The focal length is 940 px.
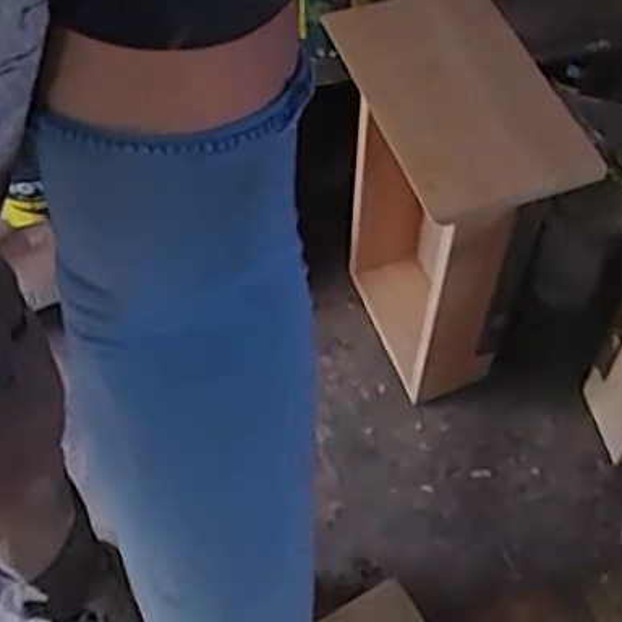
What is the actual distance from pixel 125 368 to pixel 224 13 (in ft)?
0.464

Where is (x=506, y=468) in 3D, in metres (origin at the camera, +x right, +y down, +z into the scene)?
(0.290, 0.233, 1.392)

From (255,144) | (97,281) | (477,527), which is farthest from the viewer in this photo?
(477,527)

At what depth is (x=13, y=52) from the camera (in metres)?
0.251

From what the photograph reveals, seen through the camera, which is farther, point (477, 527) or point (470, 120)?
point (477, 527)

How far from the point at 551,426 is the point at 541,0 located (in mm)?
666

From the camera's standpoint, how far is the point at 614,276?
1.299 meters

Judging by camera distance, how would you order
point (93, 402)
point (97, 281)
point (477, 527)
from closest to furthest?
1. point (97, 281)
2. point (93, 402)
3. point (477, 527)

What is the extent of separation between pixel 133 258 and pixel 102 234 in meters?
0.012

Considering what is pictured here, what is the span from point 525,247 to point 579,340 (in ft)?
1.124

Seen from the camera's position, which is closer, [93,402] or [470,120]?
[93,402]

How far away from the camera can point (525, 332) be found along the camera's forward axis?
1.484 meters

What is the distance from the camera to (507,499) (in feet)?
4.491

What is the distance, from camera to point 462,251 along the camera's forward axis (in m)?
1.097

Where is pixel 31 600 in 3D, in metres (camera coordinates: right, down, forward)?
(-0.307, 0.318, 1.086)

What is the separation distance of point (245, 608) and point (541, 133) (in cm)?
75.4

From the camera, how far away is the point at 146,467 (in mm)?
364

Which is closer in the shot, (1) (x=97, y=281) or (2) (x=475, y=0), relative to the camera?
(1) (x=97, y=281)

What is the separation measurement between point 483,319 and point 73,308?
0.980 m

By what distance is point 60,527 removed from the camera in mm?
845

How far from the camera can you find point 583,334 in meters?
1.468

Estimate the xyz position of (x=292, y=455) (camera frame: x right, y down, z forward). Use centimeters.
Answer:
(-0.7, 5.6, 36.8)

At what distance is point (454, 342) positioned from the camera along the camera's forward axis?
1267mm
